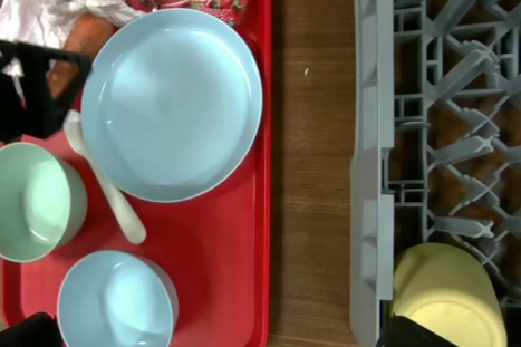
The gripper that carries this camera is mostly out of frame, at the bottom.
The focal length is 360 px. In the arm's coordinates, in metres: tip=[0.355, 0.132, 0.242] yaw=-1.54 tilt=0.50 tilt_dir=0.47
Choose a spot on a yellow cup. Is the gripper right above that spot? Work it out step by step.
Yellow cup: at (443, 291)
Where the gripper would land: (280, 242)
Error right in the image: about 0.102 m
Error up in the image: about -0.016 m
Image right, in the arm's axes = (cos(yaw), sin(yaw)) = (cos(-1.54), sin(-1.54)) = (0.031, -1.000)
Image up, in the arm's axes = (-sin(yaw), cos(yaw)) = (1.000, 0.031)
Move = error right * image right + error up * image up = 0.102 * (0.031, -1.000) + (-0.016) * (1.000, 0.031) = (-0.013, -0.102) m
New position = tip + move = (0.355, 0.132) + (-0.013, -0.102) = (0.342, 0.030) m
Length of the move = sqrt((-0.013)^2 + (-0.102)^2) = 0.103 m
Lined up (within 0.02 m)? 0.103 >= 0.02, so no
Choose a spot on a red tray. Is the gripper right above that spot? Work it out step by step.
Red tray: at (205, 243)
Where the gripper would land: (280, 242)
Error right in the image: about -0.072 m
Error up in the image: about -0.004 m
Image right, in the arm's axes = (cos(yaw), sin(yaw)) = (cos(-1.54), sin(-1.54)) = (0.031, -1.000)
Image up, in the arm's axes = (-sin(yaw), cos(yaw)) = (1.000, 0.031)
Move = error right * image right + error up * image up = -0.072 * (0.031, -1.000) + (-0.004) * (1.000, 0.031) = (-0.006, 0.072) m
New position = tip + move = (0.355, 0.132) + (-0.006, 0.072) = (0.349, 0.204) m
Length of the move = sqrt((-0.006)^2 + 0.072^2) = 0.072 m
Lined up (within 0.02 m)? 0.072 >= 0.02, so no
